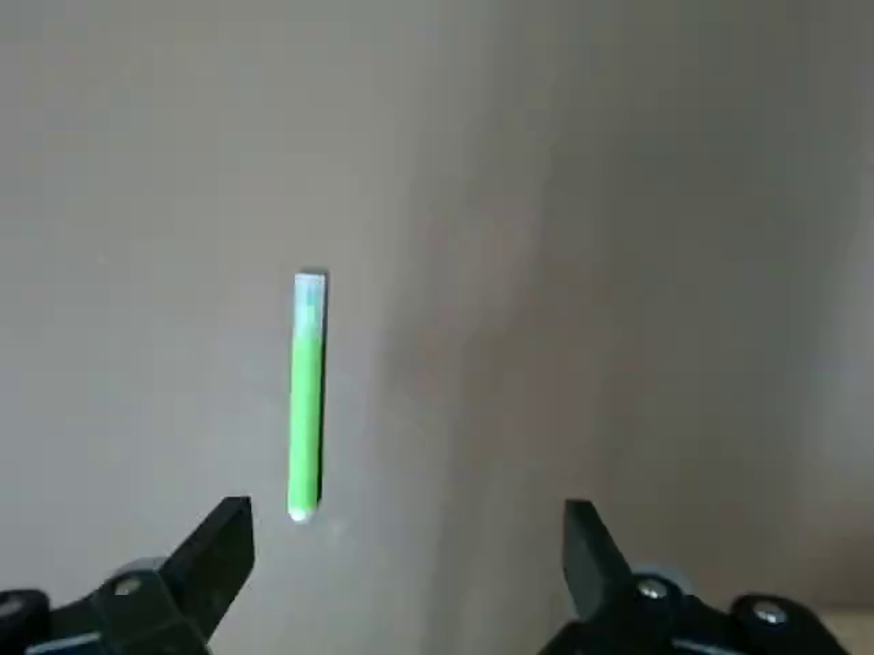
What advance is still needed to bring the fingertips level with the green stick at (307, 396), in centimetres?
The green stick at (307, 396) is 12.6 centimetres ahead.
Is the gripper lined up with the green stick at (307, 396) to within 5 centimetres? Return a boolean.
False
